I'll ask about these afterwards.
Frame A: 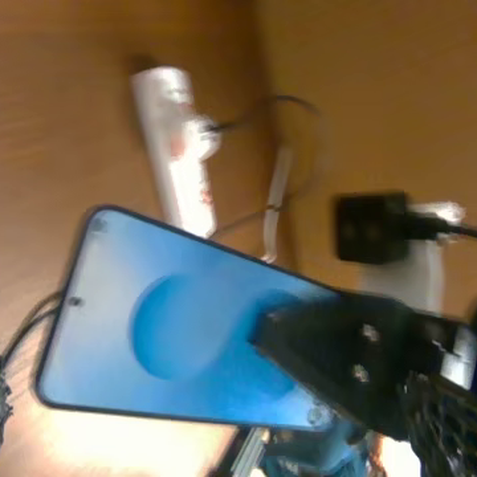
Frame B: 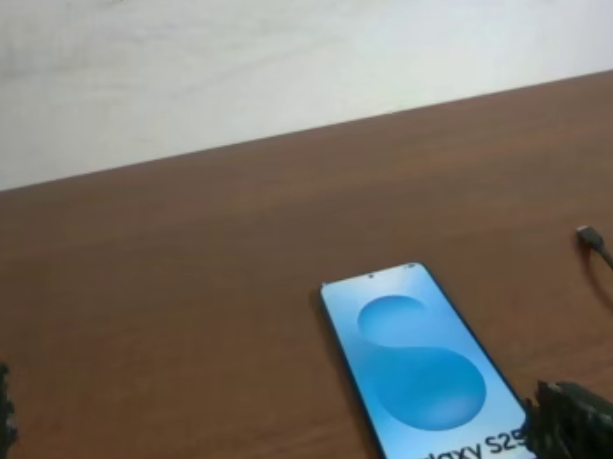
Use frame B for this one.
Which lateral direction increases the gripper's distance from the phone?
left
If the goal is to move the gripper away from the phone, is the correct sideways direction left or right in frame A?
right
